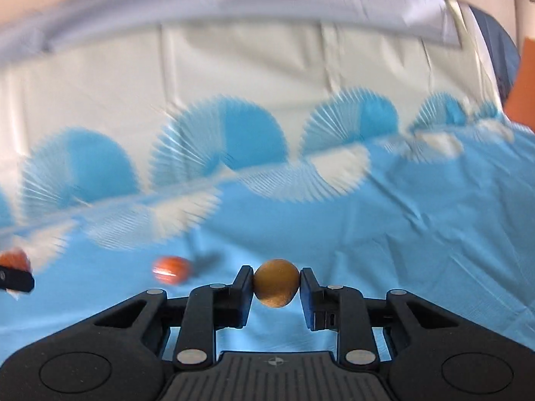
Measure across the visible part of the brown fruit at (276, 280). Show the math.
Actual size: about 2.3 cm
Endpoints: (276, 259), (276, 307)
Size in the image = 307 - 259 = 48 px
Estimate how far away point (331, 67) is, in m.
0.52
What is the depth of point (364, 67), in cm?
54.0
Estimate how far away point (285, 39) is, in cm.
47.7
